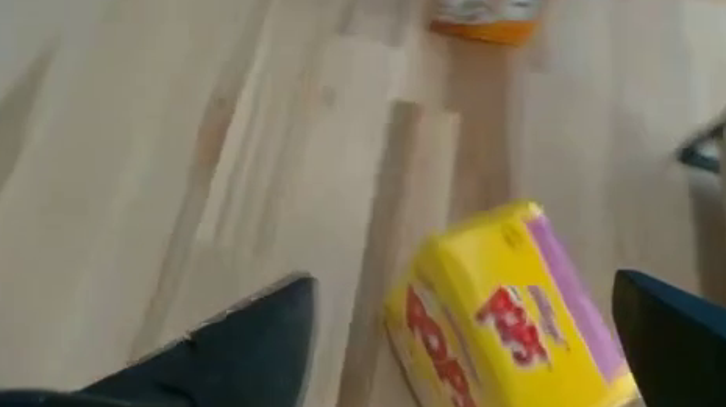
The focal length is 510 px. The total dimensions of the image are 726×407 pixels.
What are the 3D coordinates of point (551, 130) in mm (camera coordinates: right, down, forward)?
(124, -48, 320)

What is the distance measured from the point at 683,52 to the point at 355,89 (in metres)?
0.256

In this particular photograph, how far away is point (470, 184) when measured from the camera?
0.299 meters

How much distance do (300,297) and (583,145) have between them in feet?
0.914

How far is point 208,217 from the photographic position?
275mm

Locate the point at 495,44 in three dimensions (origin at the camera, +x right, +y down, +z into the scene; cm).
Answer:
(9.1, -10.9, 34.0)

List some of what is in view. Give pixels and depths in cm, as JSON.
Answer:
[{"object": "yellow box", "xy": [516, 332], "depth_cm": 14.3}]

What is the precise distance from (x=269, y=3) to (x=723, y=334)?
31.9cm

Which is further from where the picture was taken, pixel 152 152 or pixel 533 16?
pixel 533 16

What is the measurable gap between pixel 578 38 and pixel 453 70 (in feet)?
0.344

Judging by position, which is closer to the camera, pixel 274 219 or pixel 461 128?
pixel 274 219

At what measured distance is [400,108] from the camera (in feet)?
1.025

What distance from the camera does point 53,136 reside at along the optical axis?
0.282 meters

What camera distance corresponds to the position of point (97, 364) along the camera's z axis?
245mm

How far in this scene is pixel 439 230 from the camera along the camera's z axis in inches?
11.26

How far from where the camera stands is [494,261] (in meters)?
0.150

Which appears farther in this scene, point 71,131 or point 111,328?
point 71,131

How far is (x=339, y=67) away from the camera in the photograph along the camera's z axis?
0.318 m
